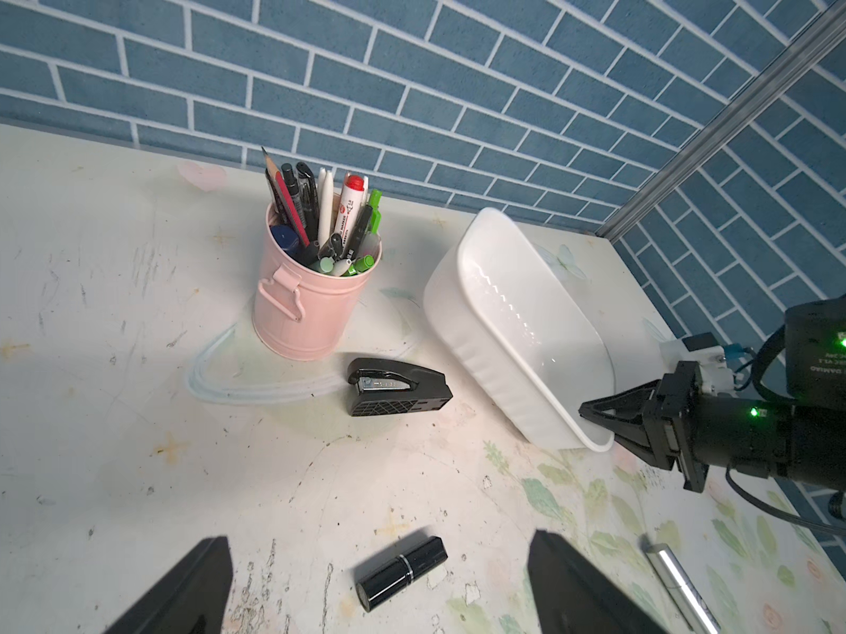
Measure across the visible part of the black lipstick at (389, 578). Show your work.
Real size: about 7.6 cm
Opposite edges: (359, 598), (443, 543)
Apparent size = sqrt((443 - 359)^2 + (598 - 543)^2) = 100 px
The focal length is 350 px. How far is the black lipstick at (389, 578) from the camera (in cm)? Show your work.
Distance = focal length * real size / apparent size = 350 * 7.6 / 100 = 26.6 cm
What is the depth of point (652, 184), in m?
0.70
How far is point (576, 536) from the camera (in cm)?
36.1
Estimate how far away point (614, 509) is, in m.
0.40
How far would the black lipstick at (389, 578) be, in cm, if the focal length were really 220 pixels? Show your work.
Distance = focal length * real size / apparent size = 220 * 7.6 / 100 = 16.7 cm
